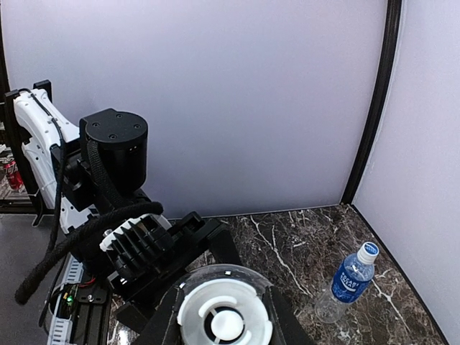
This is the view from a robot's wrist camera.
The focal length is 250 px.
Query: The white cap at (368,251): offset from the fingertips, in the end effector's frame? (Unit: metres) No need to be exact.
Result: The gripper should go 0.22m right, 0.16m down and 0.17m forward.
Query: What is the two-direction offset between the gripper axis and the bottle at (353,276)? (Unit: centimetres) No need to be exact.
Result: Aligning the claw with the bottle at (353,276) in the gripper's frame takes 21cm right and 20cm down.
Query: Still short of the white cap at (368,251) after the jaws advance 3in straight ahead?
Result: Yes
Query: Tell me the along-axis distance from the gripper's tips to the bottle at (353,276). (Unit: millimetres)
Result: The bottle at (353,276) is 166mm ahead.
